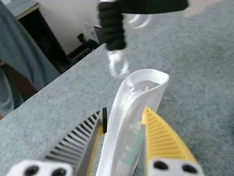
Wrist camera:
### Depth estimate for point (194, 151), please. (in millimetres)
310 millimetres

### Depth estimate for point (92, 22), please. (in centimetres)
151.1 centimetres

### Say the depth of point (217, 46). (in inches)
17.9 inches

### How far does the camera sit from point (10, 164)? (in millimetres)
407 millimetres

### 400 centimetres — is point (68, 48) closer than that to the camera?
yes

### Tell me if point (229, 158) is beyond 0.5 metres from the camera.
no

